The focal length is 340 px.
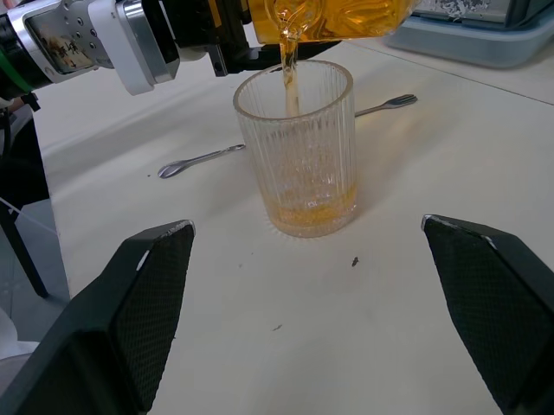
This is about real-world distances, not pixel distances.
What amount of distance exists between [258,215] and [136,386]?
18.9 cm

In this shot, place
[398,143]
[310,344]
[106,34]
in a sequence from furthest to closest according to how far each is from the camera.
[398,143]
[106,34]
[310,344]

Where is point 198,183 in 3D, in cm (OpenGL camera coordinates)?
(-6.7, 1.7, -28.8)

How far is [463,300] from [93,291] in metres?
0.084

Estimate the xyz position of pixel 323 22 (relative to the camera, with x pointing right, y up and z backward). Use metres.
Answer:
(0.024, 0.098, -0.181)

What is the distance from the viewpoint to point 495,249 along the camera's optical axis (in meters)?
0.072

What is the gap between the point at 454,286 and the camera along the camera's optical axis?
88mm

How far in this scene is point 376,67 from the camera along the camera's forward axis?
380 millimetres

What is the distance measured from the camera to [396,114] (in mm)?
309

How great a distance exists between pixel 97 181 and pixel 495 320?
1.079ft

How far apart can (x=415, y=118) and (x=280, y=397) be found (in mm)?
249

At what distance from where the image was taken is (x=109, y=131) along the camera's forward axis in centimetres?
38.2

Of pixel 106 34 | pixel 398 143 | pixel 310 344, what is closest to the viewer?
pixel 310 344

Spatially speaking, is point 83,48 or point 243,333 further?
point 83,48

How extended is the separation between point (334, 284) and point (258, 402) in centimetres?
7.5

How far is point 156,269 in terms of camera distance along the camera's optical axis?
0.074 metres

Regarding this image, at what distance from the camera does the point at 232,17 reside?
21.3 centimetres

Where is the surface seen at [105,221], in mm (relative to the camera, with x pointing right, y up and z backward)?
(-140, -14, -274)

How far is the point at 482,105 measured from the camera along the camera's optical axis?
0.294 meters

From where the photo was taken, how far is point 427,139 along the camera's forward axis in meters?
0.276

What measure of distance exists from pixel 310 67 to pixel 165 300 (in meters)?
0.171

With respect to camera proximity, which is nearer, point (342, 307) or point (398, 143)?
point (342, 307)

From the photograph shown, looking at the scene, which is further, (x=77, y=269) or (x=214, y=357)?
(x=77, y=269)
